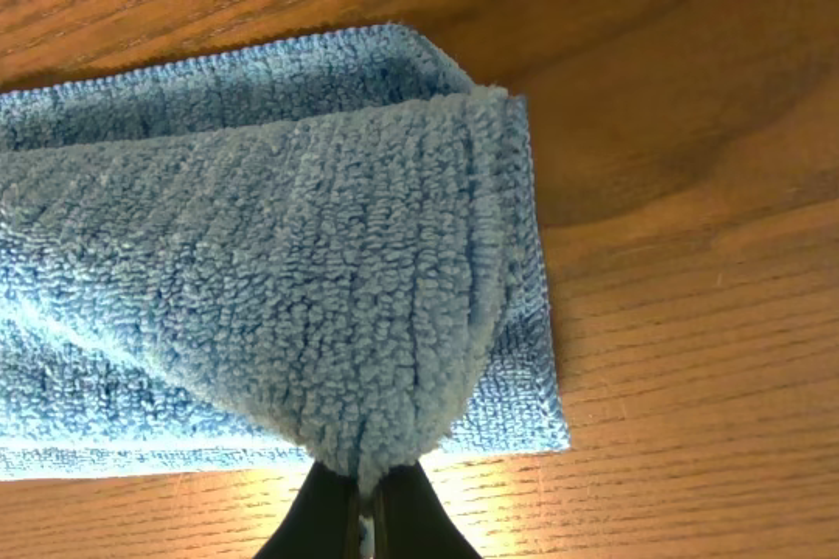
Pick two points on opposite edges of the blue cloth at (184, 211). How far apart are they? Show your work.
True size ≈ 11.4 cm
Edge pixels: (165, 66), (218, 468)
Apparent size = sqrt((218 - 165)^2 + (468 - 66)^2) = 405 px
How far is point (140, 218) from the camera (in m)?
0.112
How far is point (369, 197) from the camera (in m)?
0.102
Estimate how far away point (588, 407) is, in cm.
13.1
